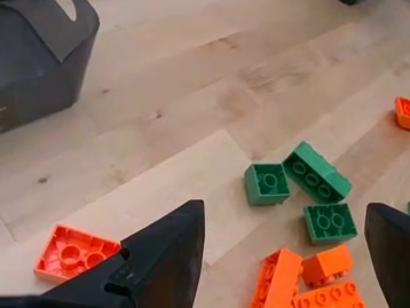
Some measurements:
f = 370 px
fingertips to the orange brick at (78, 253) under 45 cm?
Yep
